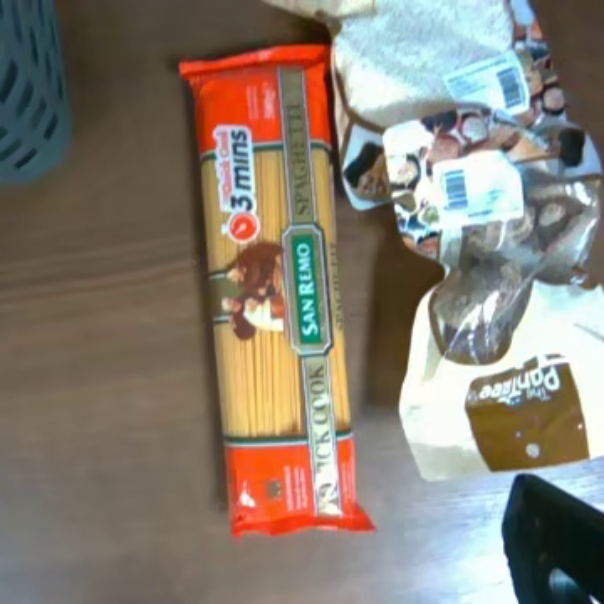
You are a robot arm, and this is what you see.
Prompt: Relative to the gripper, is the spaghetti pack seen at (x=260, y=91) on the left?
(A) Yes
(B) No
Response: (B) No

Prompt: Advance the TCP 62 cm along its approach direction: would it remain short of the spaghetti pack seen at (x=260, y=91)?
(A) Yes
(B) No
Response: (B) No

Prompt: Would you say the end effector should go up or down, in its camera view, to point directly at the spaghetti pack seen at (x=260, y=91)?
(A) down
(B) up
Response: (B) up

